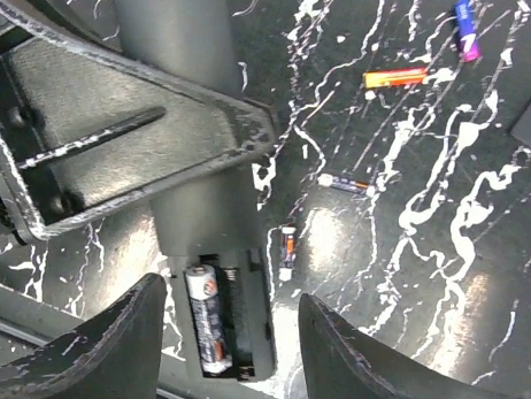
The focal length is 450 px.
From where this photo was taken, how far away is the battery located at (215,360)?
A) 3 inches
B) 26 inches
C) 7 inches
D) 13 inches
C) 7 inches

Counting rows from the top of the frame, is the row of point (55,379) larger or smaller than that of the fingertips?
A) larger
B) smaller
A) larger

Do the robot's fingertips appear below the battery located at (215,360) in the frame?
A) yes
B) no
B) no

